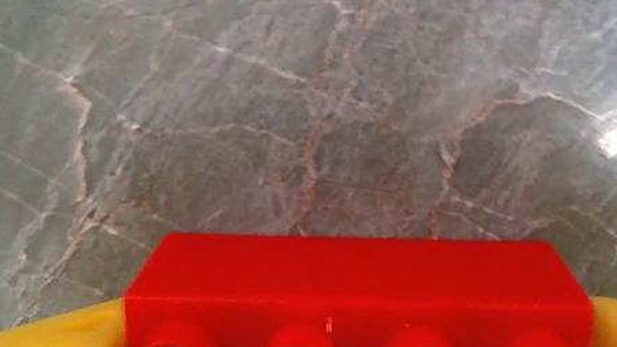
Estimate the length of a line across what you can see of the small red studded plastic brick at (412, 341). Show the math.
Actual span ≈ 6.3 cm
Edges: (126, 341), (588, 341)
Span in pixels = 588 - 126 = 462 px
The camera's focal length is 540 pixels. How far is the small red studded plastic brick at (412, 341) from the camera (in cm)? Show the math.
Depth = focal length · actual span / span in pixels = 540 · 6.3 / 462 = 7.4 cm
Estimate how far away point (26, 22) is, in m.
0.080
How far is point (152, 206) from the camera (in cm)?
8.8
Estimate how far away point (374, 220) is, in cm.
8.9
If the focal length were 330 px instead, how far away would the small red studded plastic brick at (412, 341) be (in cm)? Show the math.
Depth = focal length · actual span / span in pixels = 330 · 6.3 / 462 = 4.5 cm
